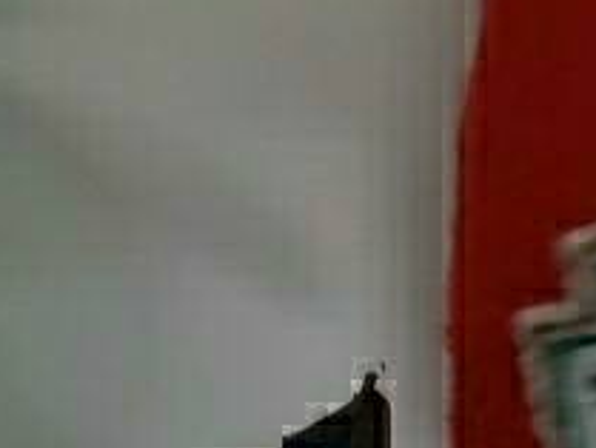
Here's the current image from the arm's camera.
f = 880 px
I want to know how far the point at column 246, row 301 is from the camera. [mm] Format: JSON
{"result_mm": 193}

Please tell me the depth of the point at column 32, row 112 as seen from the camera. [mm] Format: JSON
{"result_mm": 202}

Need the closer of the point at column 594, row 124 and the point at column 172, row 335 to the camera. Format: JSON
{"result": "point at column 594, row 124"}

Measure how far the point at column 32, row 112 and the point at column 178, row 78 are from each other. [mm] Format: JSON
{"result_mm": 32}

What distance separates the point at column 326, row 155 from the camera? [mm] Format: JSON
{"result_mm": 197}

